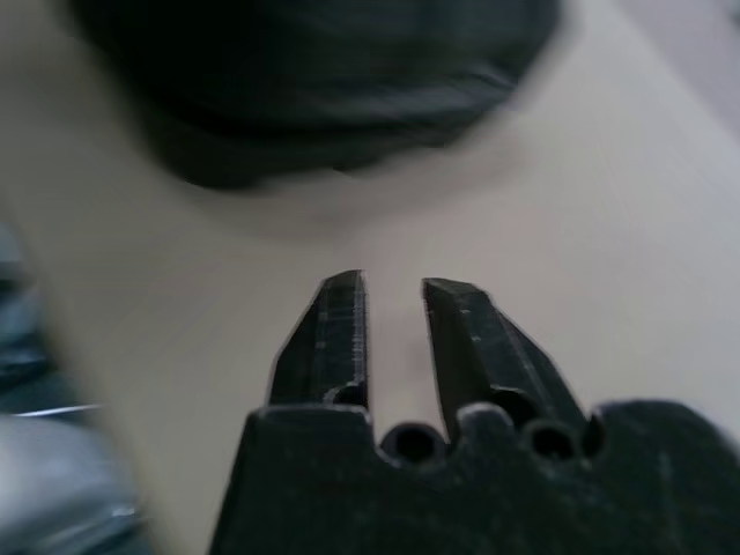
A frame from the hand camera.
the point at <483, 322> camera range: 8 centimeters.
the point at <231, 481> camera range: 5 centimeters.
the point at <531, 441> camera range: 6 centimeters.
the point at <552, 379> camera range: 7 centimeters.
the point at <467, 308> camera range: 8 centimeters.
